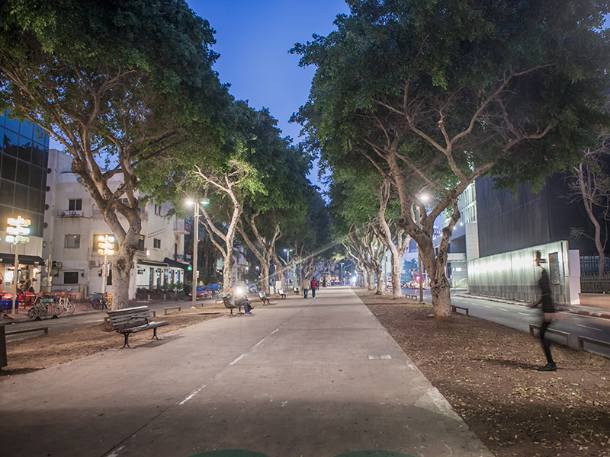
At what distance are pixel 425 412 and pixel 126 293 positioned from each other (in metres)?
12.6

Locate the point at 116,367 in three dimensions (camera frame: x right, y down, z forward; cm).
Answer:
(-358, 264, 820)

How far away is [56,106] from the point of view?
14.5 meters

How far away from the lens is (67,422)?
16.5ft

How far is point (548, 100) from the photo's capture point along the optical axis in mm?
12438

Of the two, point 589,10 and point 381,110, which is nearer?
point 589,10

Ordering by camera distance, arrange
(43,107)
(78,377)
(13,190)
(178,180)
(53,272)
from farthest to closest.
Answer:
(53,272) → (13,190) → (178,180) → (43,107) → (78,377)

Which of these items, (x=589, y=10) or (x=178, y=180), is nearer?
(x=589, y=10)

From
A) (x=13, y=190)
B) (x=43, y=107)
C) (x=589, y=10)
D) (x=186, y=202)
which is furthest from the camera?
(x=13, y=190)

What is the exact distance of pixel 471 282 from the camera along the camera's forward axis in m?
44.0

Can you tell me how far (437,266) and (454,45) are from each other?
6.88 m

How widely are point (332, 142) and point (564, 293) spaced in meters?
19.4

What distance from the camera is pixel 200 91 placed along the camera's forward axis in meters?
14.4

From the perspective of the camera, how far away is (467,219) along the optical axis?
6074 cm

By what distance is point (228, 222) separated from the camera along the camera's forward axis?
1386 inches

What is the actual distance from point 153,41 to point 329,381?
1123 cm

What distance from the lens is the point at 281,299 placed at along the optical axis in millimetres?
35639

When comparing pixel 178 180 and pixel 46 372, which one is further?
pixel 178 180

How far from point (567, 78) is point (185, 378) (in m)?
12.4

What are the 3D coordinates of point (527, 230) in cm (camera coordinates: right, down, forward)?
(1713, 15, 3230)

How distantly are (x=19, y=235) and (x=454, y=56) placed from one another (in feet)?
73.5

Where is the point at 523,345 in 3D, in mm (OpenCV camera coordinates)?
(4999, 2677, 9592)

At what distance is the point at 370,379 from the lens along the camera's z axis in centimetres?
678
